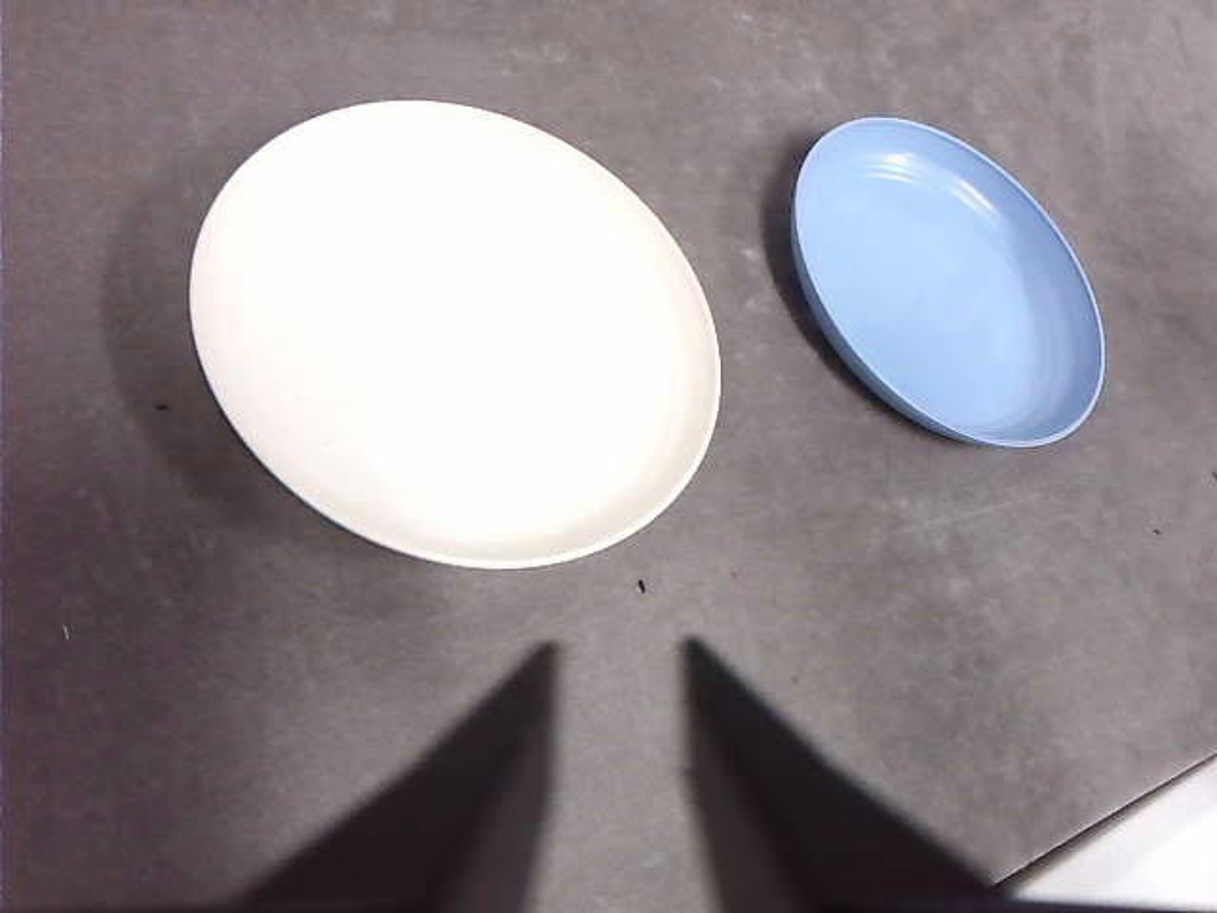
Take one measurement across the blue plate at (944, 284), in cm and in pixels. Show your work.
Physical span ≈ 19.9 cm
Opposite edges: (810, 152), (1081, 422)
Apparent span = √((1081 − 810)² + (422 − 152)²) = 383 px
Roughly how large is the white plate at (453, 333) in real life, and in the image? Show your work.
Physical span ≈ 20.0 cm
Opposite edges: (209, 212), (701, 458)
Apparent span = √((701 − 209)² + (458 − 212)²) = 550 px
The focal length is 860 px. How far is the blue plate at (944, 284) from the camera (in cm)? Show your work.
Depth = focal length × physical span / apparent span = 860 × 19.9 / 383 = 44.7 cm
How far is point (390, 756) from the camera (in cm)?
28.0
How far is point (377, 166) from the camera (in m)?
0.35
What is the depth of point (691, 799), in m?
0.31
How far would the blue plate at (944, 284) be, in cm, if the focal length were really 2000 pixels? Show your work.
Depth = focal length × physical span / apparent span = 2000 × 19.9 / 383 = 103.9 cm
